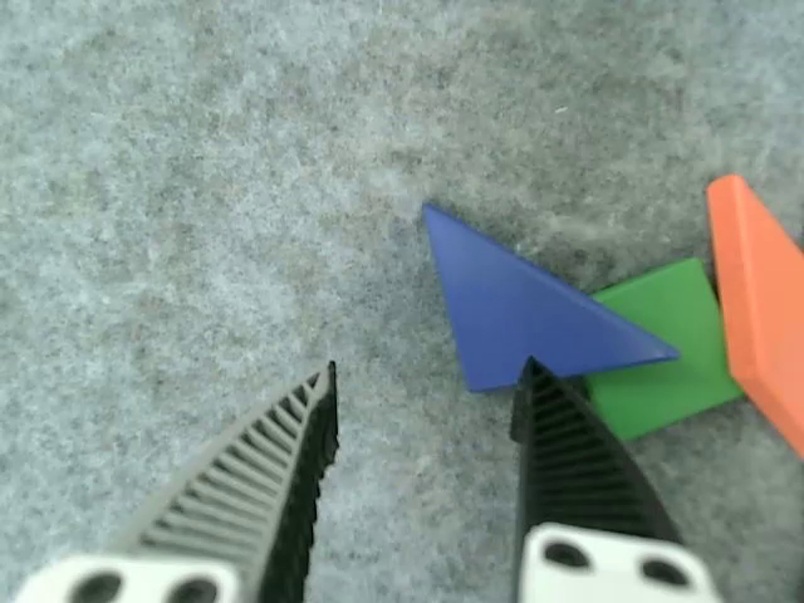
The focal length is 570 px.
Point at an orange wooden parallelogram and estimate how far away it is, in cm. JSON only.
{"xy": [760, 302], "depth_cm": 13.0}
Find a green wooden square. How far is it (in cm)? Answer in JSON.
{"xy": [694, 329], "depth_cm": 13.6}
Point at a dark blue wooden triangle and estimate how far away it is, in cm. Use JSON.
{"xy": [521, 309], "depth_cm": 13.3}
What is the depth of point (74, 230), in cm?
15.1
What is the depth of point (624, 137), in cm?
14.7
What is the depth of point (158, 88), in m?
0.15
